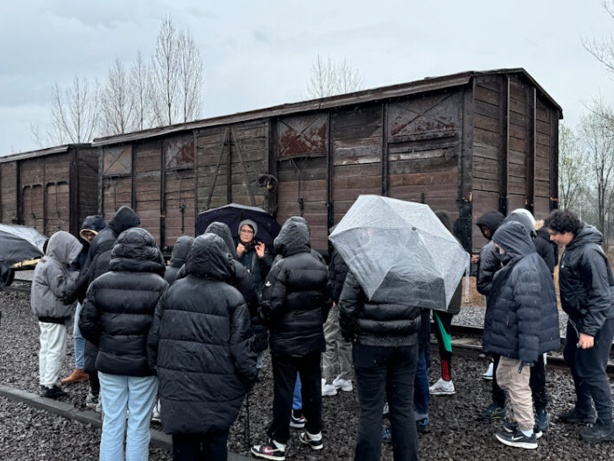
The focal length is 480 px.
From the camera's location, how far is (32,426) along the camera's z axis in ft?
14.9

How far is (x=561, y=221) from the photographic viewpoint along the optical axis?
13.4ft

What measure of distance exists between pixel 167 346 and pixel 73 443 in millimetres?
2043

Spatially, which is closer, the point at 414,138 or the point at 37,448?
the point at 37,448

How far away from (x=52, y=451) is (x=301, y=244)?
2.71m

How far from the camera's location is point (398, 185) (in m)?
7.82

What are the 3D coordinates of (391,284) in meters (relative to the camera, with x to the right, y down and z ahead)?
(0.53, 0.34, 2.99)

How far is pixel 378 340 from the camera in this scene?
319 centimetres

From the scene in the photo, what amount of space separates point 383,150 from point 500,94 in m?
2.09

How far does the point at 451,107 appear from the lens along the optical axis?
7348 millimetres

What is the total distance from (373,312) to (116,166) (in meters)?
10.8

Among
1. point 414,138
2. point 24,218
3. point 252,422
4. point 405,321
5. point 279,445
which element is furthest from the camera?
point 24,218

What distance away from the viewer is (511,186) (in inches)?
316

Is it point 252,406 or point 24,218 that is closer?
point 252,406

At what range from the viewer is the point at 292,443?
4.16 meters

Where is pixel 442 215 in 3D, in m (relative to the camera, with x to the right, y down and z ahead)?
(1.53, -0.17, 5.37)

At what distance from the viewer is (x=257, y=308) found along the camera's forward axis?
413 centimetres

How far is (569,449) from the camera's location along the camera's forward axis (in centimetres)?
384

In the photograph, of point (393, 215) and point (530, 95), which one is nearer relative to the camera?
point (393, 215)

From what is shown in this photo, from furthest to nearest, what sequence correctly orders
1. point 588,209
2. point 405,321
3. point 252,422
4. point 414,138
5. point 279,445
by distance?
point 588,209
point 414,138
point 252,422
point 279,445
point 405,321

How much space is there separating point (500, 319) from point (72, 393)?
455 centimetres

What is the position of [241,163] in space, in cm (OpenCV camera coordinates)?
(-132, -136, 979)

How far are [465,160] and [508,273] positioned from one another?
11.8ft
